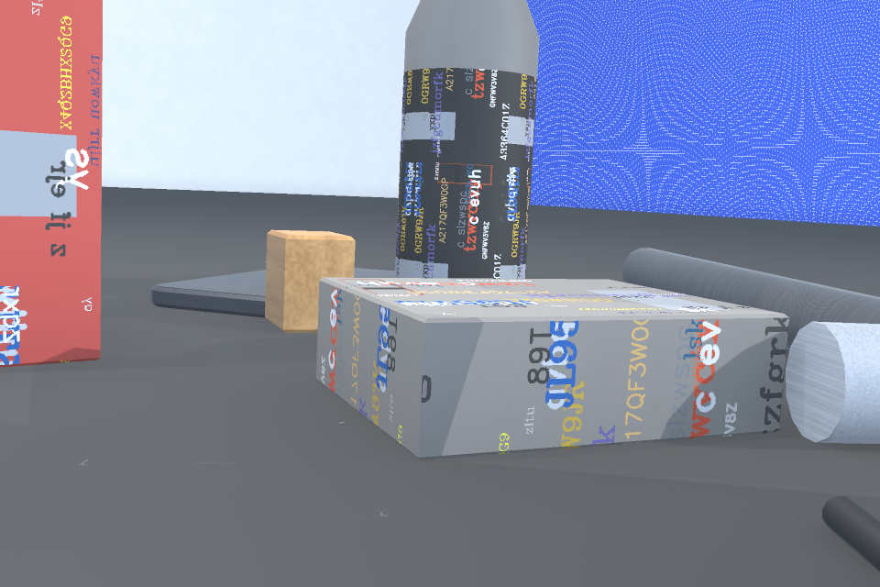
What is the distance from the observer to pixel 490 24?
341 mm

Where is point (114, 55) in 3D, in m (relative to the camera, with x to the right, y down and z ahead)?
(-1.161, -0.847, 3.276)

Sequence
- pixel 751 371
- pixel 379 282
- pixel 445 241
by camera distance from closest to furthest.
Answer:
1. pixel 751 371
2. pixel 379 282
3. pixel 445 241

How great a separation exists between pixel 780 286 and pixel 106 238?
1.824 feet

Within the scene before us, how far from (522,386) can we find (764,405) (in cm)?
6.3

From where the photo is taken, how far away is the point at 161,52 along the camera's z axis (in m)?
3.385

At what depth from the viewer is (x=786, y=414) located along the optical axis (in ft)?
0.759

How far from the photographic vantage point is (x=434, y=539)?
0.138 meters

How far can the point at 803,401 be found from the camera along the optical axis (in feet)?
0.690

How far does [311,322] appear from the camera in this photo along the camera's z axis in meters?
0.319

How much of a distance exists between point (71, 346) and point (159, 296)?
0.113 metres

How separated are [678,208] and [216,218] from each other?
8.253 feet

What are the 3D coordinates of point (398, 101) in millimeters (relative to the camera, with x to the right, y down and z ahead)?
(-186, -854, 4091)

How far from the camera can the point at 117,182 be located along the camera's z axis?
131.42 inches

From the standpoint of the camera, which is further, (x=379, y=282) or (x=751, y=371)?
(x=379, y=282)

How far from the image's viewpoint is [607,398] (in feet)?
0.628

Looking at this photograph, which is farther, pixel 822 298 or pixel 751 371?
pixel 822 298
